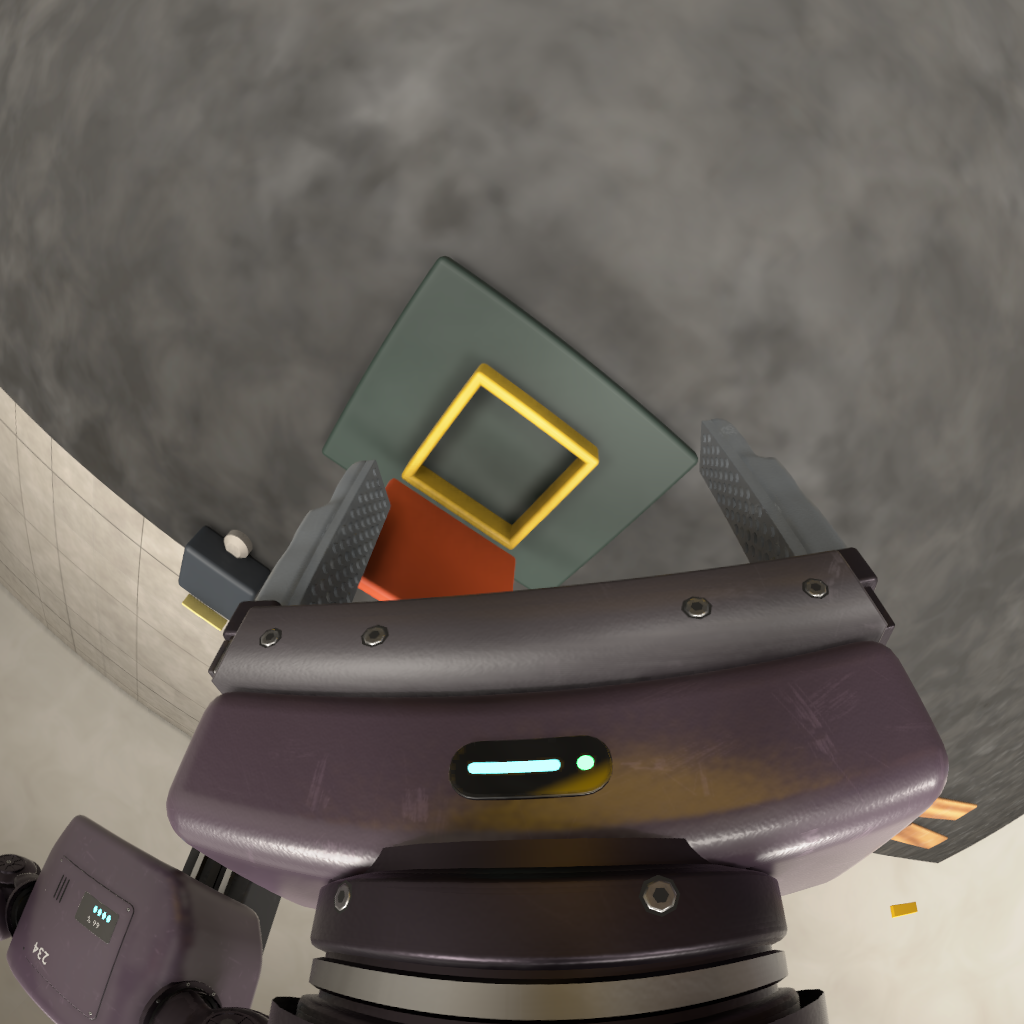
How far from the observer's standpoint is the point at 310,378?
0.226m

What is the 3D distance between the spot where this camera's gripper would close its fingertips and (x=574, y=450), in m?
0.048

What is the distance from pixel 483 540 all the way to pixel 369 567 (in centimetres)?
7.2

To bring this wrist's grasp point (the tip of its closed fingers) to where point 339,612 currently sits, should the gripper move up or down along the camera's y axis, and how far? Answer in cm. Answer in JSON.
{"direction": "down", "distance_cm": 3.4}

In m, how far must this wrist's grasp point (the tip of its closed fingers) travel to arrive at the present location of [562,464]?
0.067

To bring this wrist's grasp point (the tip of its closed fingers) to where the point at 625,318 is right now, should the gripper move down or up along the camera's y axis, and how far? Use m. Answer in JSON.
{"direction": "up", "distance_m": 0.067}

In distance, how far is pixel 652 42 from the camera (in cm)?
12.4

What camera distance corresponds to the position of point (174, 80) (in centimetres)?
13.3

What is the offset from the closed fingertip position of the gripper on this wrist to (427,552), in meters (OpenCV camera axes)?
(-0.044, 0.033, 0.033)

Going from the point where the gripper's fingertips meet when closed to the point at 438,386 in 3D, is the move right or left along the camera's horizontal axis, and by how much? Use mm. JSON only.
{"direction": "left", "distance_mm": 42}

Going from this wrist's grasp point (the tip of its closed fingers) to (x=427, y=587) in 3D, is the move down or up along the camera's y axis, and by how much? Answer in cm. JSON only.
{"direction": "down", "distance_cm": 4.5}

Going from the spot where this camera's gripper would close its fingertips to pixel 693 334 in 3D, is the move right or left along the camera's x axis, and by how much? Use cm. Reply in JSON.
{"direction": "right", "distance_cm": 7.0}

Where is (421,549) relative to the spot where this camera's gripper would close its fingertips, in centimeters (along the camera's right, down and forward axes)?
(-4.6, 3.2, 3.2)

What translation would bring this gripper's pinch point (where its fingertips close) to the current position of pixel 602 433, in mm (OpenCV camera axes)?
(32, -19, 54)

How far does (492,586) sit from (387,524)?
5.2cm

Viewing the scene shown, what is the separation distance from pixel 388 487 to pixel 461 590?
0.189 feet

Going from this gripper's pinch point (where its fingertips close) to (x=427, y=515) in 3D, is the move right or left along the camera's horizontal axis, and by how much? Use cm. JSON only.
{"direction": "left", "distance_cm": 4.7}

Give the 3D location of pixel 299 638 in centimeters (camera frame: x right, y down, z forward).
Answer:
(-3.6, 2.2, 7.6)

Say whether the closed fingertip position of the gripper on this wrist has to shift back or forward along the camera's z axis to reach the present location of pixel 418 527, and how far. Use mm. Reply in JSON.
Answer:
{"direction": "forward", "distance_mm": 41}

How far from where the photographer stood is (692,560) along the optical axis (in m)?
0.263
